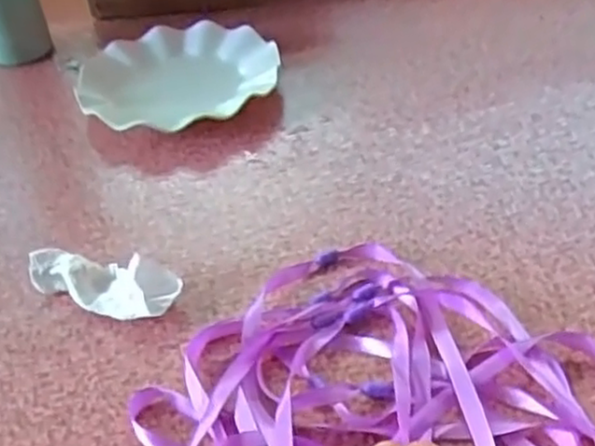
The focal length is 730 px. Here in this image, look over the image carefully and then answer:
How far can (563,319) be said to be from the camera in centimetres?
43.5

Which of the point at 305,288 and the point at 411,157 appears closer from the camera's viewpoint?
the point at 305,288

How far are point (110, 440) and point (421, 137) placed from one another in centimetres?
33.6

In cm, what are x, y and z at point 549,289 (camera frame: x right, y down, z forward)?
(15.5, 4.1, 45.5)

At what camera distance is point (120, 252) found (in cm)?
50.4

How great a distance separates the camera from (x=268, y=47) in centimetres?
66.9

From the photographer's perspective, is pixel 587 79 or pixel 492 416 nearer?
pixel 492 416

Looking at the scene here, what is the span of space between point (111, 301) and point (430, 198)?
0.769 feet

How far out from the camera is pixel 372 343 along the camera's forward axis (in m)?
0.42

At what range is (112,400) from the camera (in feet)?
1.35

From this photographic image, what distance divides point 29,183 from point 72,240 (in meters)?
0.09

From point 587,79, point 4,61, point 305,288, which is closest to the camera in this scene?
point 305,288

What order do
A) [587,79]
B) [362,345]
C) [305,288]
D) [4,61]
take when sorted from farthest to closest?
[4,61] > [587,79] > [305,288] > [362,345]

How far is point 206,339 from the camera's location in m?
0.43

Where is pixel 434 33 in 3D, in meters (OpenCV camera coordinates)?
(0.134, -0.186, 0.717)

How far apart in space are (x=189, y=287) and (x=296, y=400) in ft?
0.39

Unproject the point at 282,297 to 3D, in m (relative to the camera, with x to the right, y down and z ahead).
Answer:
(-0.010, 0.047, 0.465)

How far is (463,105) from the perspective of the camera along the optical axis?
2.015ft

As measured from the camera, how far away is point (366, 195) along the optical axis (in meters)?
0.54

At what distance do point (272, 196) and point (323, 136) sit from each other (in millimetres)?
83

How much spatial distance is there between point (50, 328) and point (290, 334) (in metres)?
0.15

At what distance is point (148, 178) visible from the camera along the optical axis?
0.57 meters

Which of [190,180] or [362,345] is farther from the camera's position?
[190,180]
